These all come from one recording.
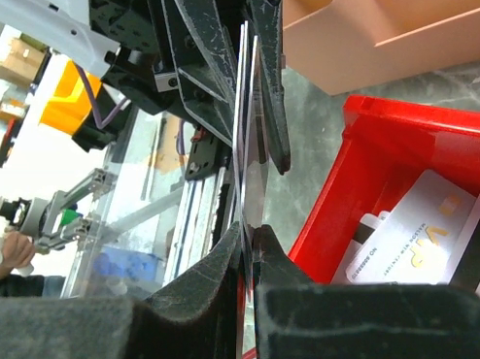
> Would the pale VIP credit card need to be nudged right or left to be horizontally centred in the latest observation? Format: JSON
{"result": "left"}
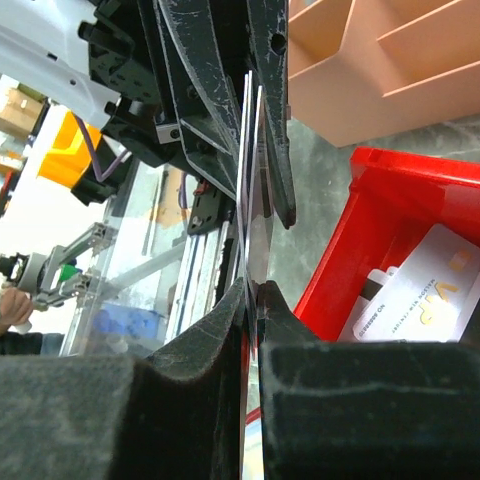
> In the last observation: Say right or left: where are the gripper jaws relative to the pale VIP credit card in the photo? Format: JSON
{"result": "left"}
